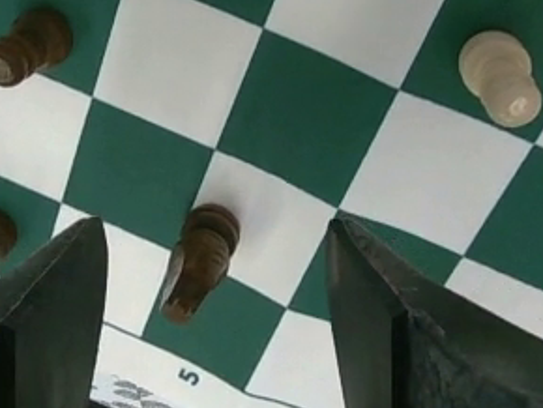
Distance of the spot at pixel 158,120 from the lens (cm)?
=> About 20.0 cm.
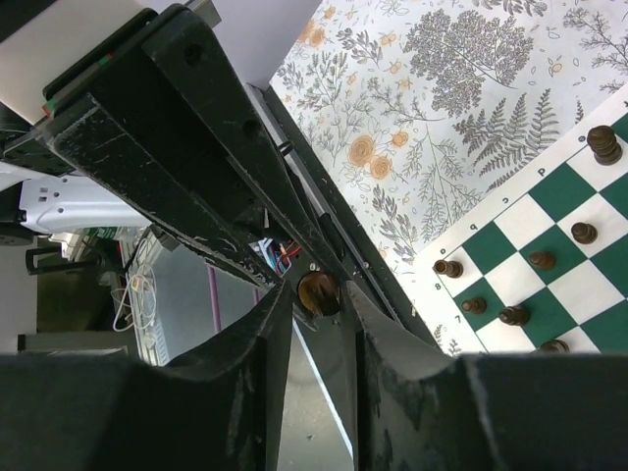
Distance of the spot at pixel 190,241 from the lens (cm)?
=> About 15.4 cm.
